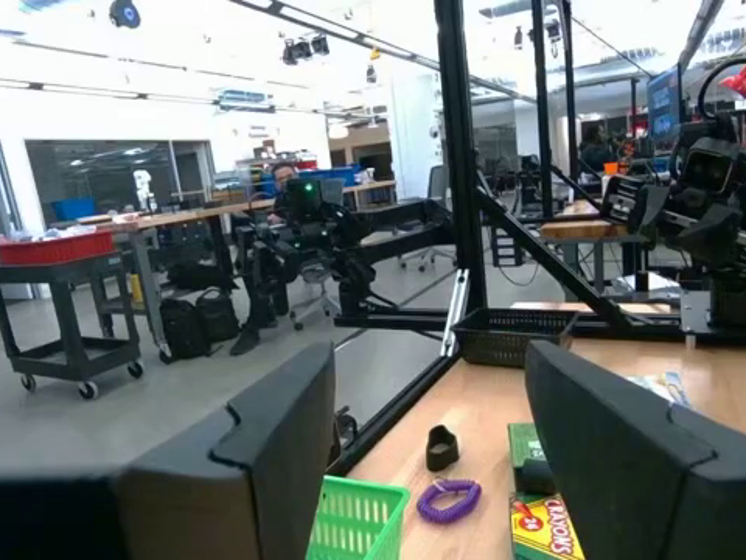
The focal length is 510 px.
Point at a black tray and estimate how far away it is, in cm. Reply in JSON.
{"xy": [490, 333], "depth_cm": 67.8}
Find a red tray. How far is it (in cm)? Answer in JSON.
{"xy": [66, 249], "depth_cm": 256.9}
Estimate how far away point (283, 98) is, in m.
5.104
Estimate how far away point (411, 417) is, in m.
0.573
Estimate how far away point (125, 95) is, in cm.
471.6
